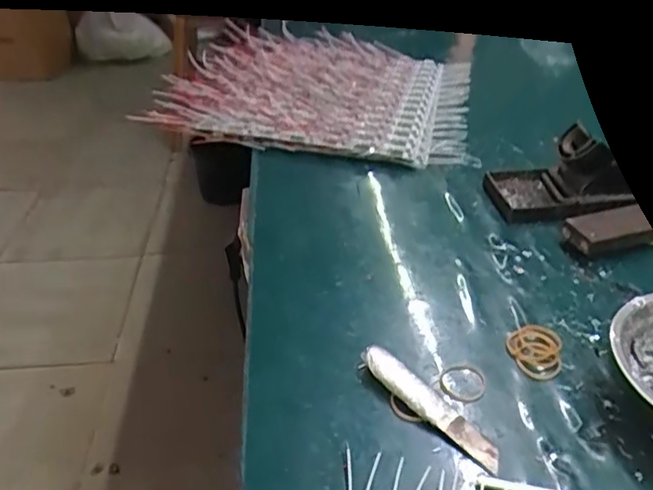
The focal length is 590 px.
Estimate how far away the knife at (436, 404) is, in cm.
35.8
